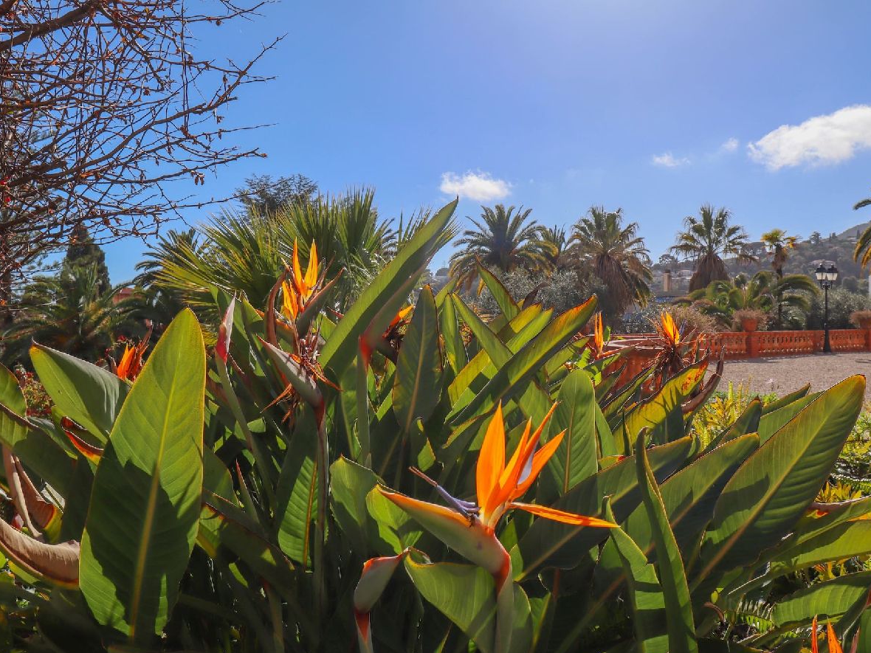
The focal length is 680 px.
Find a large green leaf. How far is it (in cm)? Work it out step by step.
Location: (149, 491)
Edge pixels: (120, 629), (187, 309)
Size in the image = √((187 - 120)² + (629 - 309)²) = 327 px
Real size ≈ 34.8 cm
Distance from the camera = focal length × real size / size in the image = 680 × 34.8 / 327 = 72.4 cm
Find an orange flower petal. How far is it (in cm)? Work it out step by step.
Location: (491, 460)
Edge pixels: (484, 513), (500, 403)
Size in the image = √((500 - 484)² + (513 - 403)²) = 111 px
Real size ≈ 11.2 cm
Distance from the camera = focal length × real size / size in the image = 680 × 11.2 / 111 = 68.6 cm
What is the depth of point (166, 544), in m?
0.732
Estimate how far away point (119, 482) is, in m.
0.727
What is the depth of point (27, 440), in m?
0.749
